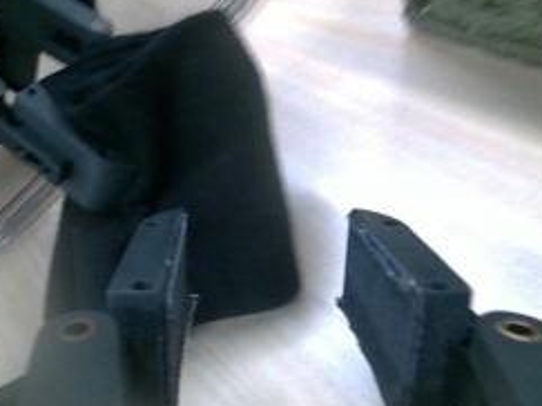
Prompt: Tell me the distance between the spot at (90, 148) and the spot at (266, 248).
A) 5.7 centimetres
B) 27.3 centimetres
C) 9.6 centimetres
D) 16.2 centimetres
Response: A

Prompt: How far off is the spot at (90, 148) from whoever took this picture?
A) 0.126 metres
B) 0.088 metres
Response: A

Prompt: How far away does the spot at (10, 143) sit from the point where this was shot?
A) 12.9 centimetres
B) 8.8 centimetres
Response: A

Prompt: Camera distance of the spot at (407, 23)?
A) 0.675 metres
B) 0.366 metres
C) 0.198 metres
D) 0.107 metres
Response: C

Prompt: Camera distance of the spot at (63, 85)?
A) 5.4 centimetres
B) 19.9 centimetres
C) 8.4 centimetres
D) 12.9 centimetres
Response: D

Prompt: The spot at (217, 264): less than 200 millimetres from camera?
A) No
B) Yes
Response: B

